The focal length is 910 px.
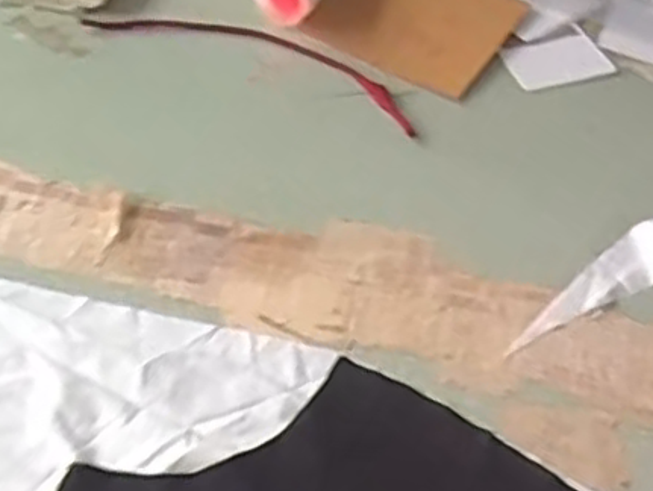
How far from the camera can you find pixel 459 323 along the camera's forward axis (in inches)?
21.43

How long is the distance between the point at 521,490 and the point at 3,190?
1.179 ft

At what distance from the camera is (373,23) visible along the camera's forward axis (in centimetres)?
72.4

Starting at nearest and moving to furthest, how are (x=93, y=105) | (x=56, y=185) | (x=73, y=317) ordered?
(x=73, y=317) < (x=56, y=185) < (x=93, y=105)

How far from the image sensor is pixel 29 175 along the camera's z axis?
58.4 centimetres

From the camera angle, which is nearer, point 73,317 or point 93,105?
point 73,317

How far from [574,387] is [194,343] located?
218 mm

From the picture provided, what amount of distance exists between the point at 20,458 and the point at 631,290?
0.371 metres

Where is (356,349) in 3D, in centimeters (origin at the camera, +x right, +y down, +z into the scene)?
(1.7, 6.0, 52.8)

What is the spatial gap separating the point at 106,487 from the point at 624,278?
33.5 cm

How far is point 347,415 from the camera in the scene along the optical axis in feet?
1.656

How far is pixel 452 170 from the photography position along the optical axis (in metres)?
0.630

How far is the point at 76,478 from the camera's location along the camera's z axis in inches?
18.30

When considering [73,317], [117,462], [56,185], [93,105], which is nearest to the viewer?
[117,462]

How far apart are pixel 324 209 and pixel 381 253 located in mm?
48

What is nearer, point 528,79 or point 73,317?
point 73,317

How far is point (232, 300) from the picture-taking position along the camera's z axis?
1.782 feet

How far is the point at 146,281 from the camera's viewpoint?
21.54 inches

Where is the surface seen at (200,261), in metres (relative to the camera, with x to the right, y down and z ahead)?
(-0.077, 0.010, 0.558)

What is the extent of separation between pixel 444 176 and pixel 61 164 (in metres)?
0.261

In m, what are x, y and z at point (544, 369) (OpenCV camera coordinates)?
(0.125, 0.071, 0.531)

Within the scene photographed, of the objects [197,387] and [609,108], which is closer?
[197,387]

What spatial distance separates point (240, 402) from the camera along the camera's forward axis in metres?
0.502
